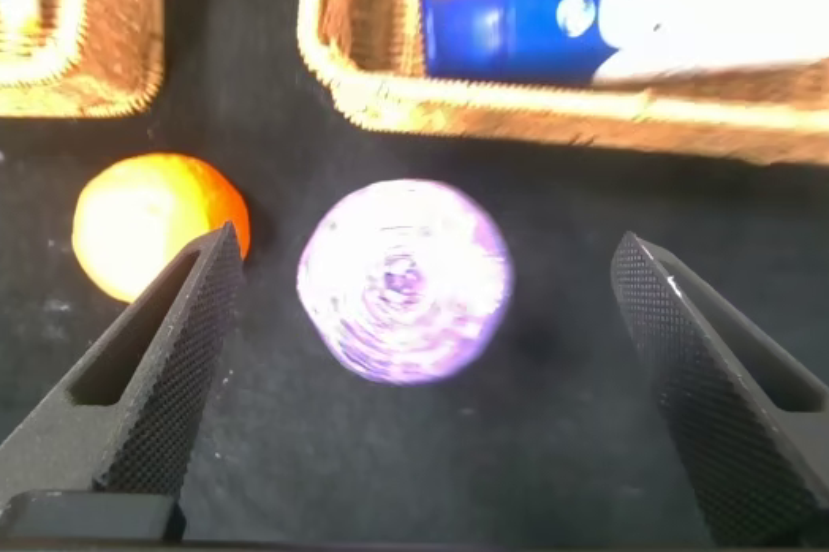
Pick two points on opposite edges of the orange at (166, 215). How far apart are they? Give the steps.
Actual size ~ 7.5 cm
Edge pixels: (73, 252), (235, 188)
Apparent size = sqrt((235 - 73)**2 + (252 - 188)**2) = 174 px
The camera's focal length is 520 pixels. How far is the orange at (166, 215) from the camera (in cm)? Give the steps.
Distance from the camera = focal length * actual size / apparent size = 520 * 7.5 / 174 = 22.4 cm
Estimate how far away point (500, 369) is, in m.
0.268
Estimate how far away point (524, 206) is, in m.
0.262
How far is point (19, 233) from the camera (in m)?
0.287
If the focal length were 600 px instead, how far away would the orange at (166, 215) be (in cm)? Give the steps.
Distance from the camera = focal length * actual size / apparent size = 600 * 7.5 / 174 = 25.9 cm
